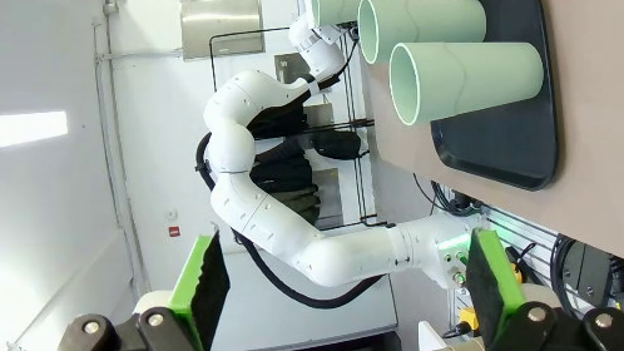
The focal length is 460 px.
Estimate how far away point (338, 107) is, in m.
4.325
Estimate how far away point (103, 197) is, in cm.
343.4
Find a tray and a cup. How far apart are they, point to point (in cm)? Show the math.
Tray: pixel (505, 143), depth ≈ 57.5 cm
Cup: pixel (441, 80), depth ≈ 43.5 cm
Offset across the image ≈ 14.0 cm
Depth offset = 57.5 - 43.5 = 14.0 cm
Total distance = √(offset across the image² + depth offset²) = √(14.0² + 14.0²) = 19.8 cm
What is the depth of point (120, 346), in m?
0.104
